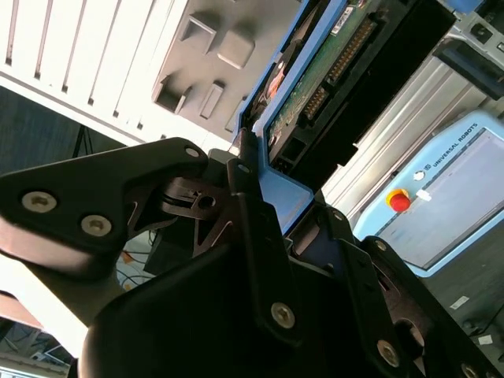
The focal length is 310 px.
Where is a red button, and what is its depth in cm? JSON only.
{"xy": [399, 202], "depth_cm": 48.6}
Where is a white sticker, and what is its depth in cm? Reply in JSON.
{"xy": [462, 299], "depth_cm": 192.7}
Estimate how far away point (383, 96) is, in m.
0.118
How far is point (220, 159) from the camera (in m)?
0.127
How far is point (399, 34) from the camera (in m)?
0.108
